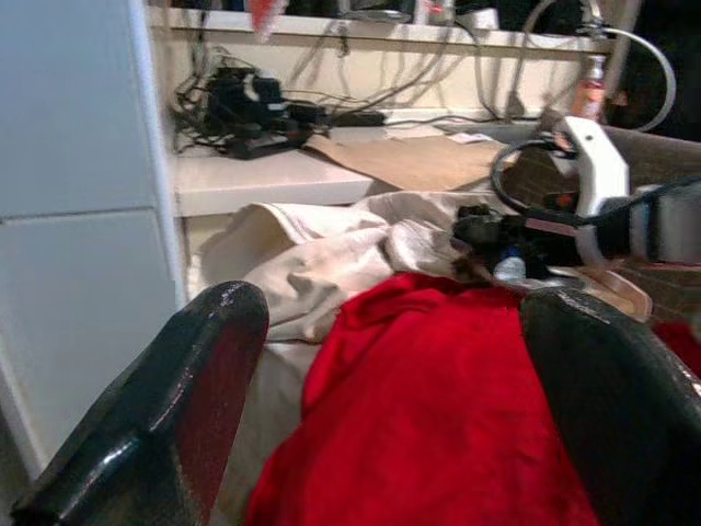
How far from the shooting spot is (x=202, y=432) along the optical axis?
0.219ft

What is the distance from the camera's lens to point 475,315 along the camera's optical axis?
1.013 ft

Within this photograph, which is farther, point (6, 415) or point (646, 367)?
point (6, 415)

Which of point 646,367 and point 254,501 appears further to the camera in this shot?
point 254,501

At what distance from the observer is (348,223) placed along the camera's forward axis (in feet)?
1.383

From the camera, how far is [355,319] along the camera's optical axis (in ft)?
0.987

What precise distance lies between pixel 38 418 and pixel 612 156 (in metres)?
0.501

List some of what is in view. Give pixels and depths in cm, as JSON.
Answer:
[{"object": "red garment", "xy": [426, 416], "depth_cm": 23.5}]

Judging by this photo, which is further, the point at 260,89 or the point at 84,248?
the point at 260,89

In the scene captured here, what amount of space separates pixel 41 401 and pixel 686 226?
18.51 inches

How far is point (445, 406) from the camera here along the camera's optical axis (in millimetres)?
240

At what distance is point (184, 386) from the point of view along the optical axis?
6.3 cm

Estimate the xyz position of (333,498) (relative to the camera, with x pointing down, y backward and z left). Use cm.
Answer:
(11.2, -21.1, 1.0)

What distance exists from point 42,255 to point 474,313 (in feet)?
0.975

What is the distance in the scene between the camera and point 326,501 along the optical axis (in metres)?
0.210

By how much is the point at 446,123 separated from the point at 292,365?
906 millimetres

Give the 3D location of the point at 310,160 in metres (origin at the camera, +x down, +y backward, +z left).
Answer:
(-0.169, -0.743, 0.074)

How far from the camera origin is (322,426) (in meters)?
0.230
